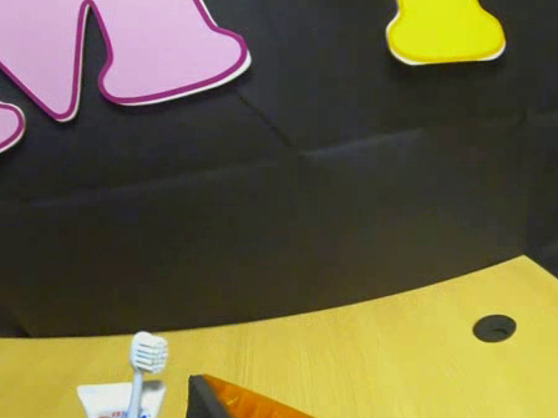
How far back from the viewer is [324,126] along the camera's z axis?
403mm

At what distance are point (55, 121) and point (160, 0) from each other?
0.181 metres

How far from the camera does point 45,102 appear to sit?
0.345m

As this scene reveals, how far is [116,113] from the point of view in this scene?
36.6 centimetres

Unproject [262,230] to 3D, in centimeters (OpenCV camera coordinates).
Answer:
(-1.8, 2.6, 44.2)

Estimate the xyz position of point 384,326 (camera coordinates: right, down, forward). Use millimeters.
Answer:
(134, 142, 437)

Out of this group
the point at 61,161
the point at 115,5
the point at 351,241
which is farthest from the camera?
the point at 351,241

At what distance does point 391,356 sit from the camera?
38.0cm

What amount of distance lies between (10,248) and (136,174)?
0.205 metres

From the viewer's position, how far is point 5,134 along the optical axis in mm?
349

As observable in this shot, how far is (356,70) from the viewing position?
385 mm

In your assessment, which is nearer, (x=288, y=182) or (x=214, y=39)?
(x=214, y=39)

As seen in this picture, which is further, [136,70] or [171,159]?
[171,159]

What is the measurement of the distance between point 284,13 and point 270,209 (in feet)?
0.744

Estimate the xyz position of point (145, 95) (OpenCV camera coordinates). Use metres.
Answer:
(-0.123, -0.127, 0.363)

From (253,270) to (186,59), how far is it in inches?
10.63

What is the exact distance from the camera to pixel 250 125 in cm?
39.2

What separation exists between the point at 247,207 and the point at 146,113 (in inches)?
5.92

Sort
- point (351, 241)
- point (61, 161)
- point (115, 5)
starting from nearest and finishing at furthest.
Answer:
point (115, 5) < point (61, 161) < point (351, 241)

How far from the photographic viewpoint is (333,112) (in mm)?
398

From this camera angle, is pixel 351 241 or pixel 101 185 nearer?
pixel 101 185

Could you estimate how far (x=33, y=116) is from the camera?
34.9cm
